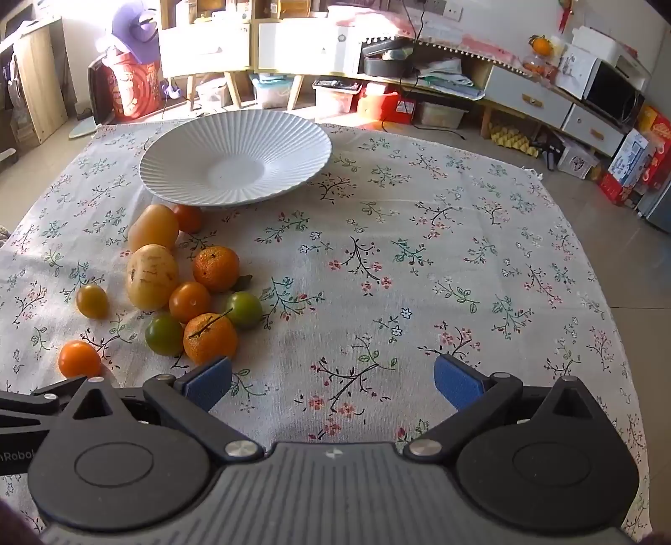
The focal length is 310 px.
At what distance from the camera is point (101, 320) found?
0.21m

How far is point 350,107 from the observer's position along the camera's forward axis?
1.17 meters

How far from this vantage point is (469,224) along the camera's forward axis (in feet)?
1.06

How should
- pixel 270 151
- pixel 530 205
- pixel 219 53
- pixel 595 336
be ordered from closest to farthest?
pixel 595 336, pixel 270 151, pixel 530 205, pixel 219 53

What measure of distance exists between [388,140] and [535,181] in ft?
0.86

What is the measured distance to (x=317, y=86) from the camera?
41.71 inches

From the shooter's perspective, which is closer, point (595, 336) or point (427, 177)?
point (595, 336)

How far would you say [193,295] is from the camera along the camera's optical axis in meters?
0.21

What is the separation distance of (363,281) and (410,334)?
0.06 m

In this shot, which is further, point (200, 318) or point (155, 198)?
point (155, 198)

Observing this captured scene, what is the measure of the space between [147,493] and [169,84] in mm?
1478

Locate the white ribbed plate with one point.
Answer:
(235,157)

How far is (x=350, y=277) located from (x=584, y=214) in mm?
1408

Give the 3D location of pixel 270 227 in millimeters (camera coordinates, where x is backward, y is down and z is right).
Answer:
(-281, -53, -57)

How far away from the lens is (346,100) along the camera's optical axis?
1121 mm

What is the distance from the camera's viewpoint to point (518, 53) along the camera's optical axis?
95.2 centimetres

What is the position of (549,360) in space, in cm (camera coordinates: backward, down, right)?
(-22.8, 6.8, 19.7)

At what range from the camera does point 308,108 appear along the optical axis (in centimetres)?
116.3
